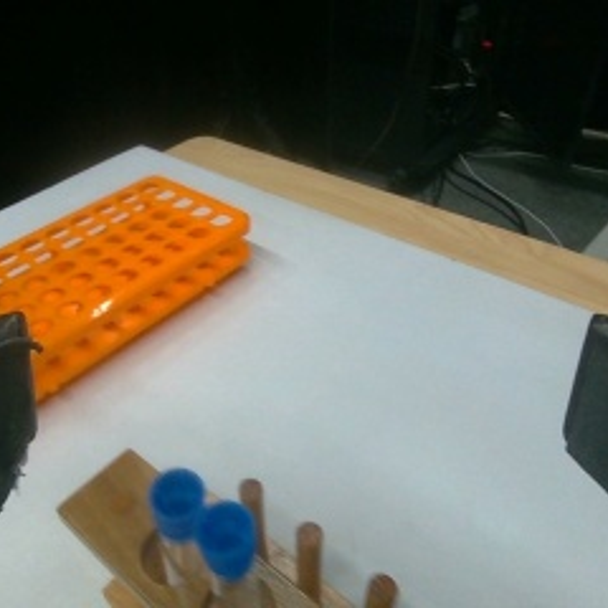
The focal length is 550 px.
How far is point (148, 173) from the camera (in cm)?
59.9
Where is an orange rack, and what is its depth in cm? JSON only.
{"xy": [110, 267], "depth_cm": 39.1}
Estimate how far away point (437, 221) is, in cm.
51.6
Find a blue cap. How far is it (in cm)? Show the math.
Position in the image: (178, 490)
Edge pixels: (177, 469), (177, 540)
Apparent span = 540 - 469 = 71 px
Actual span ~ 1.9 cm
Depth = focal length * actual span / apparent span = 550 * 1.9 / 71 = 14.7 cm
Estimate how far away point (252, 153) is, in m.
0.66
